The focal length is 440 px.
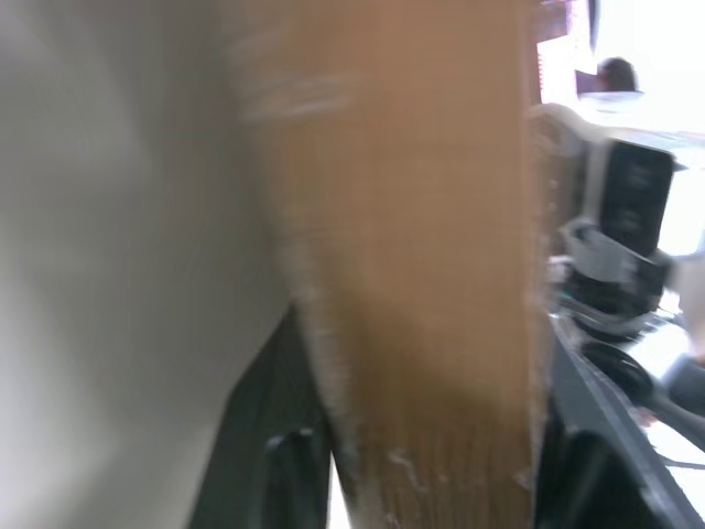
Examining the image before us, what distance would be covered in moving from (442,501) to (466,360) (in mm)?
23

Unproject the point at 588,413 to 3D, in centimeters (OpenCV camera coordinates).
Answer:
(3.3, 2.0, 5.9)

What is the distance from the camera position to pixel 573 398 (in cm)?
6.1

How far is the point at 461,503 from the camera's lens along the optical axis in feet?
0.205

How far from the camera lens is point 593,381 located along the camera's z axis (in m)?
0.064

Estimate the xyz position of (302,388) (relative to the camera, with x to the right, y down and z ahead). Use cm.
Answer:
(-0.7, 1.8, 6.3)

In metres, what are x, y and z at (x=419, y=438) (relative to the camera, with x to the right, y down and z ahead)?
(0.009, 0.024, 0.061)

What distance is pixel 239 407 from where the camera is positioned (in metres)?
0.063

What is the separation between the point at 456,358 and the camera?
5.8 cm

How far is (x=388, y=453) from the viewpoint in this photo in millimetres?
62

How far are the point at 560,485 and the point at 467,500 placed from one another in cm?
1.3

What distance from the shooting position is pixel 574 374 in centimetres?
6.4

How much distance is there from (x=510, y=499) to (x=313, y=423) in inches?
1.20

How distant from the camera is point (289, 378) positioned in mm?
65

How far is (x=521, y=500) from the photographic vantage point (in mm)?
62
